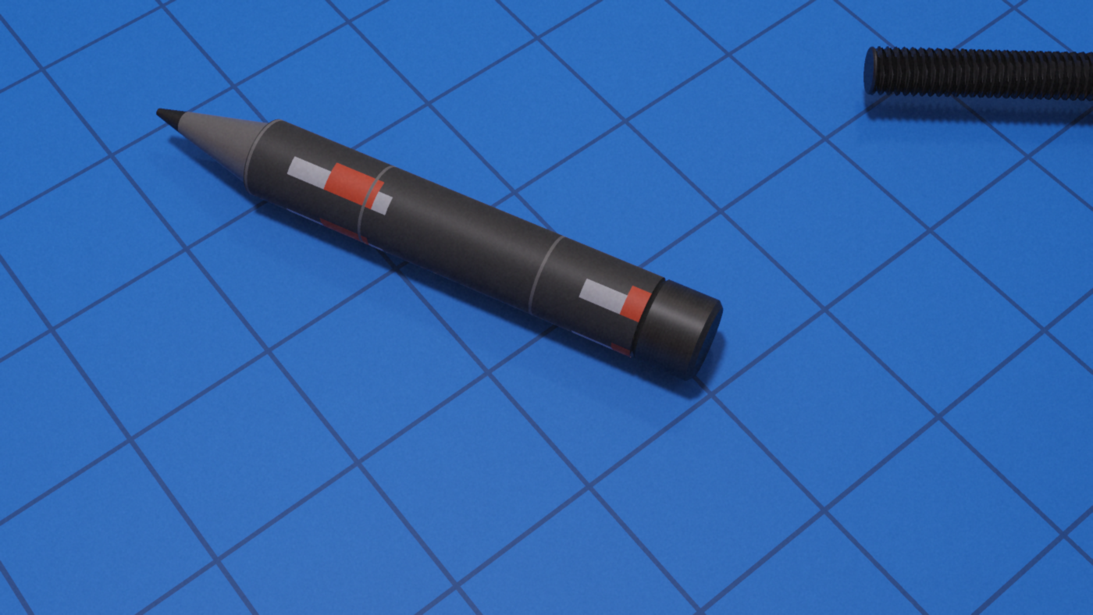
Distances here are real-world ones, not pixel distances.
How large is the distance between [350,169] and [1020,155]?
0.134 meters

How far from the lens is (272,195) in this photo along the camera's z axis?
260 mm

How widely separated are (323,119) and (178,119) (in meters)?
0.029

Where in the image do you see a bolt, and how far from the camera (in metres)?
[979, 73], 0.271 metres

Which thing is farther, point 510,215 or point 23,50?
point 23,50

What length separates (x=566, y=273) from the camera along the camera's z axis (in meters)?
0.243

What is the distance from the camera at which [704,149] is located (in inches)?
10.91

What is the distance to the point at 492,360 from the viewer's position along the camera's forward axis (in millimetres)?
251

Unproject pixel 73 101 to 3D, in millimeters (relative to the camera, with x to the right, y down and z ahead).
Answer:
(-98, -43, 282)

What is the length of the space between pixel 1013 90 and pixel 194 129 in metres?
0.162

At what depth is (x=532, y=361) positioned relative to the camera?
0.825ft

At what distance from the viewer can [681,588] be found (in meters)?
0.229

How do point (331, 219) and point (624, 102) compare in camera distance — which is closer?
point (331, 219)

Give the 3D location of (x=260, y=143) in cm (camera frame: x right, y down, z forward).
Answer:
(-5.4, -3.1, 25.8)

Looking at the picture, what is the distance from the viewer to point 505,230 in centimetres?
24.7

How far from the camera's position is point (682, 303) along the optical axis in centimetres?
24.0

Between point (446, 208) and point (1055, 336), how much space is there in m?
0.115

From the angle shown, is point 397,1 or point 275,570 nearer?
point 275,570
